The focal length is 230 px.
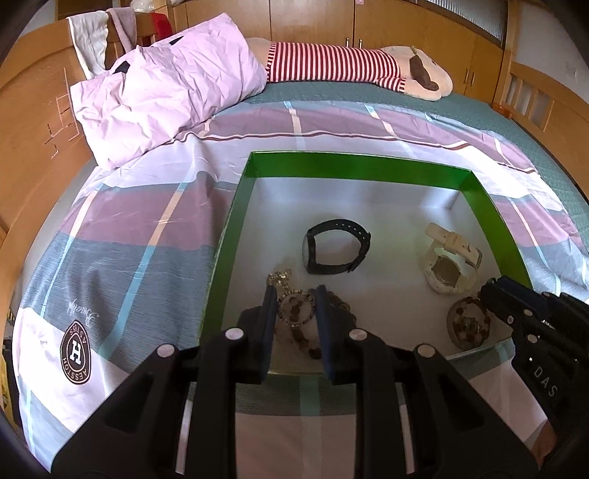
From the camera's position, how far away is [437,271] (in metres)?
0.194

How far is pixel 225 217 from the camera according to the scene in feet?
0.875

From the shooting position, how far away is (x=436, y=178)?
0.765 ft

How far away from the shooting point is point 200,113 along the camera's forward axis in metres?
0.443

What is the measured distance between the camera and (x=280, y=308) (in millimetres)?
192

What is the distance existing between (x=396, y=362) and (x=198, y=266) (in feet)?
0.686

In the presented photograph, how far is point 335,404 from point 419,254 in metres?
0.178

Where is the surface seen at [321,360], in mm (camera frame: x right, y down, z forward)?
(22, 103, 163)

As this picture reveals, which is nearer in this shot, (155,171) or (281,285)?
(281,285)

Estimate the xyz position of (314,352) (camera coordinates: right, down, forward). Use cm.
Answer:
(1.6, 9.6, 16.7)

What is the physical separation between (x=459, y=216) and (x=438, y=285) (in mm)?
124

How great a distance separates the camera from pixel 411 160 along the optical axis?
0.221 m

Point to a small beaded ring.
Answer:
(295,310)

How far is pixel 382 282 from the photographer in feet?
0.686

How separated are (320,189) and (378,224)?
0.080m

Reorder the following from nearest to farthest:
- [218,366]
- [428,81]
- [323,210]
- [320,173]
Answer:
[218,366], [320,173], [323,210], [428,81]

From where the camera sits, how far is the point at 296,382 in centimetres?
15.4

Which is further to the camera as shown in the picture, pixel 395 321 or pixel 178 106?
pixel 178 106

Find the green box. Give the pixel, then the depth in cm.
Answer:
(353,170), 23.8 cm

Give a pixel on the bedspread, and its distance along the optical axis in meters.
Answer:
(122,236), 0.255 meters
